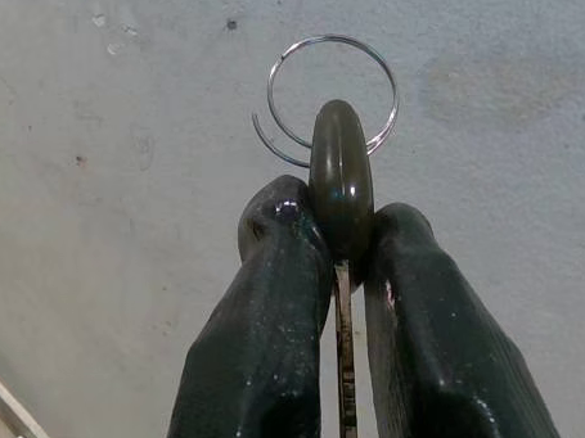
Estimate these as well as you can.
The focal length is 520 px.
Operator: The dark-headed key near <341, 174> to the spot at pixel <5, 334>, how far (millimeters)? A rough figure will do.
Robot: 915
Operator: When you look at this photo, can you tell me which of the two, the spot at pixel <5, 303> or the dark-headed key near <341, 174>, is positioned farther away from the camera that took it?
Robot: spot at pixel <5, 303>
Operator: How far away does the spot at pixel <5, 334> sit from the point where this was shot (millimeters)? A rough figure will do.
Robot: 853
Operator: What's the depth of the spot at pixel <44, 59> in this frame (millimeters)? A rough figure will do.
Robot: 510
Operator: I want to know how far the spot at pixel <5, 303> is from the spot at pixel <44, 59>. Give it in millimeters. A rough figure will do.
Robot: 464
